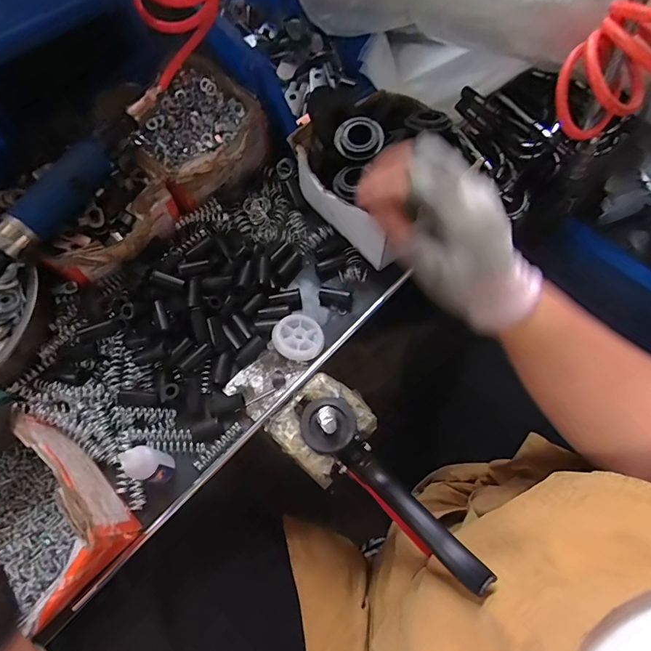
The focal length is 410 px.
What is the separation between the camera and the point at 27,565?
1.017 feet

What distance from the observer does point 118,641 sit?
0.663m

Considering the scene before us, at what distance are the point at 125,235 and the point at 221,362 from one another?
0.166m

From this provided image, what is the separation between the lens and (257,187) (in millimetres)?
464

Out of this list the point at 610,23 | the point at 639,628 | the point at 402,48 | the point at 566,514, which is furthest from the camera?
the point at 402,48

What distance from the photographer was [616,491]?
276 mm

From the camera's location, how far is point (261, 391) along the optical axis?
383mm

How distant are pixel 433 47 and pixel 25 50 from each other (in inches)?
15.72

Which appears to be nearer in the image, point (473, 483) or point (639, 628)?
point (639, 628)

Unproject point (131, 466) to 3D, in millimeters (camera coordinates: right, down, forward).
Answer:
(-149, 108, 296)

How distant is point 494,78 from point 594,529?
16.02 inches

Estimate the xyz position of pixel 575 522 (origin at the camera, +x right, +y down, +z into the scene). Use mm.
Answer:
(160, 128, 271)

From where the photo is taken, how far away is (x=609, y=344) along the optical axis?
33.5 centimetres

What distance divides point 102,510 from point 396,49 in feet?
1.788

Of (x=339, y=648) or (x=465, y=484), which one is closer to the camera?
(x=339, y=648)

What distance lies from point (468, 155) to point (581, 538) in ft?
1.100

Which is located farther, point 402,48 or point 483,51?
point 402,48

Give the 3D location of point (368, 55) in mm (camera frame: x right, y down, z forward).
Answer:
(42, -284, 441)

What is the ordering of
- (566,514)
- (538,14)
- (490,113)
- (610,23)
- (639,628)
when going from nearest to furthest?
(639,628) → (566,514) → (610,23) → (538,14) → (490,113)

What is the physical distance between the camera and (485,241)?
269 mm

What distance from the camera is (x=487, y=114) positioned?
42.8 cm

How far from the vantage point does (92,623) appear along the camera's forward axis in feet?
2.137

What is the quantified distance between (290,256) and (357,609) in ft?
1.233
